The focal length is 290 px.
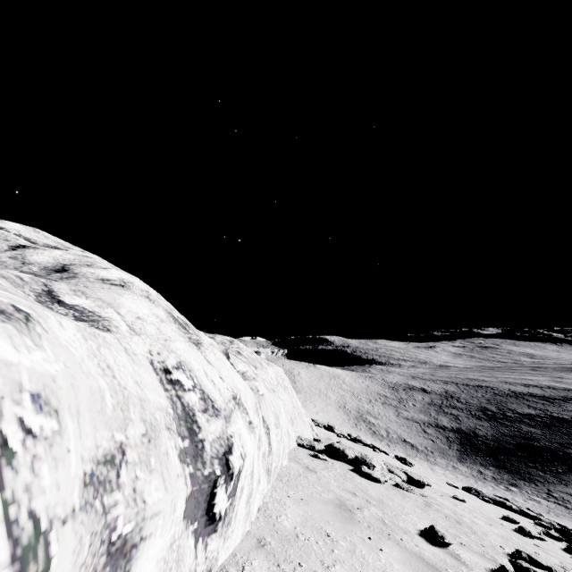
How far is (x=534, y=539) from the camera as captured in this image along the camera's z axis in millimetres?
8625

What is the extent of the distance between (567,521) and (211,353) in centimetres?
4532

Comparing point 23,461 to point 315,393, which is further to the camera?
point 315,393

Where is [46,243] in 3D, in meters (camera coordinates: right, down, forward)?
(-5.11, -0.90, 6.09)

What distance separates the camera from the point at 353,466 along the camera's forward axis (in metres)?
10.4

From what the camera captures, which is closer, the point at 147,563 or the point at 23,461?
the point at 23,461

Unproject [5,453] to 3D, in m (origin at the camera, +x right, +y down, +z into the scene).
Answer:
(-1.26, 0.75, 1.29)

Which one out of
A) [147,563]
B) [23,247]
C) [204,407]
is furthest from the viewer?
[23,247]

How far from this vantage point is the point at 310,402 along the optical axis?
64.2 meters

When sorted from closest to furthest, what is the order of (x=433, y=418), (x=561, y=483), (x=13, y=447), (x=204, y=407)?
(x=13, y=447) < (x=204, y=407) < (x=561, y=483) < (x=433, y=418)

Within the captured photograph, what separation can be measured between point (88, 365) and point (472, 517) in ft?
39.0

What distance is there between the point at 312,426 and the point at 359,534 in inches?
455

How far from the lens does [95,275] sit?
166 inches

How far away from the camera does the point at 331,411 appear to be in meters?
63.3

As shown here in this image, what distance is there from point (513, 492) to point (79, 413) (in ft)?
186

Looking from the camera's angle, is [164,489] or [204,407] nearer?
[164,489]

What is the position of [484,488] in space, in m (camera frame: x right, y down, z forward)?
(27.25, 27.74, 39.19)

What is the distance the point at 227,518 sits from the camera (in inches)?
125

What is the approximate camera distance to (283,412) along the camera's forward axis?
7152 millimetres

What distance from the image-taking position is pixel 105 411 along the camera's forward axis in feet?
6.75

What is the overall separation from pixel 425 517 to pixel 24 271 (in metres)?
9.65

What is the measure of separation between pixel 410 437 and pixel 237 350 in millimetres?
62601

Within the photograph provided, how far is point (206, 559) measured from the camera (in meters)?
2.84
